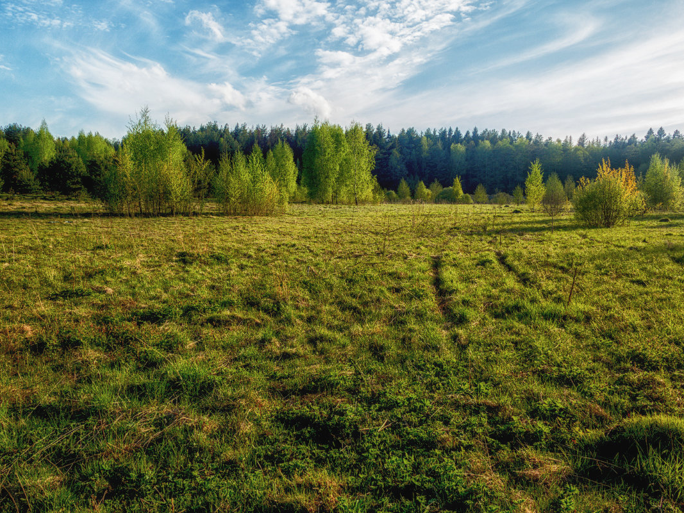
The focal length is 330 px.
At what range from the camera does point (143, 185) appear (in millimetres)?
23960

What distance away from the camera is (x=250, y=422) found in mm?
3731

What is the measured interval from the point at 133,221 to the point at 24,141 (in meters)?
69.8

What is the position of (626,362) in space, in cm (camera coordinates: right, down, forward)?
(415, 155, 485)

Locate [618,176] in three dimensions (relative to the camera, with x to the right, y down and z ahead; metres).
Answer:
(14.85, -4.32, 17.83)

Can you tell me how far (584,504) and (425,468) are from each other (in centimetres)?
126

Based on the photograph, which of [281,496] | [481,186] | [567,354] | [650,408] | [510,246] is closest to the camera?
[281,496]

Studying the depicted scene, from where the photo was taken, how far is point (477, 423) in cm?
371

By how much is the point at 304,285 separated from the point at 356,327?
2.73 meters

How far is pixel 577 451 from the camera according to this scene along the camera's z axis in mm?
3301

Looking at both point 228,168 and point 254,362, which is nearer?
point 254,362

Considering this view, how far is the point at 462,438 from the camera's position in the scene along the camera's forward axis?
138 inches

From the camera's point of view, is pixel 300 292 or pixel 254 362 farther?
pixel 300 292

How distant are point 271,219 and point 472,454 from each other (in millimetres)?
22747

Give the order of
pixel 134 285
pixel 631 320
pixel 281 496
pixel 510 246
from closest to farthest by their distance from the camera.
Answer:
pixel 281 496, pixel 631 320, pixel 134 285, pixel 510 246

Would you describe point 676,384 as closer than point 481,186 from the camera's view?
Yes

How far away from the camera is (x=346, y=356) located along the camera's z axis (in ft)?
17.3

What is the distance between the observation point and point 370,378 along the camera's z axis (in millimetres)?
4656

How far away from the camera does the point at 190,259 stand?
10.7 m

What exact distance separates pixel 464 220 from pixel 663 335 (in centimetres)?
1706

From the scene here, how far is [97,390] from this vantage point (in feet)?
14.0

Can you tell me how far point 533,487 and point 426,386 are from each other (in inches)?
64.8

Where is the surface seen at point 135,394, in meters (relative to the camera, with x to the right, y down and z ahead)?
(-2.71, 1.80, 4.29)
